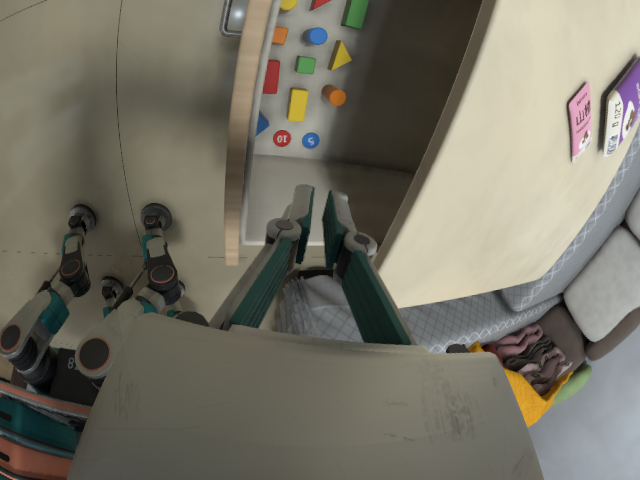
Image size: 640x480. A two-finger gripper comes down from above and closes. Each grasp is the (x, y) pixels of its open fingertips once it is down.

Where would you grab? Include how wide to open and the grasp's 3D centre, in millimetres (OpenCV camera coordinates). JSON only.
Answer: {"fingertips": [[289, 61], [318, 66]], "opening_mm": 52, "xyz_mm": [-28, -304, 384]}

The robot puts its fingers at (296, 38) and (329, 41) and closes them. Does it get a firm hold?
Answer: Yes

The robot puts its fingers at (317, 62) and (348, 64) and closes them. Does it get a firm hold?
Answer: No

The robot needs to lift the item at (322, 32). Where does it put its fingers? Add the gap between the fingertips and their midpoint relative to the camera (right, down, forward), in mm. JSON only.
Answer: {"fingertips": [[312, 22], [314, 50]], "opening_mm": 49, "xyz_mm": [-11, -328, 334]}

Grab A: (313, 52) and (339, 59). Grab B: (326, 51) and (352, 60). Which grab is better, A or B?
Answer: B

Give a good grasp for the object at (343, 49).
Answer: [[328, 73], [340, 37]]

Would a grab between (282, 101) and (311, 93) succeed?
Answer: Yes

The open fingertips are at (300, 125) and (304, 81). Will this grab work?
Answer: Yes

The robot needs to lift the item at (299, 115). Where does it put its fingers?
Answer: [[281, 101], [309, 104]]

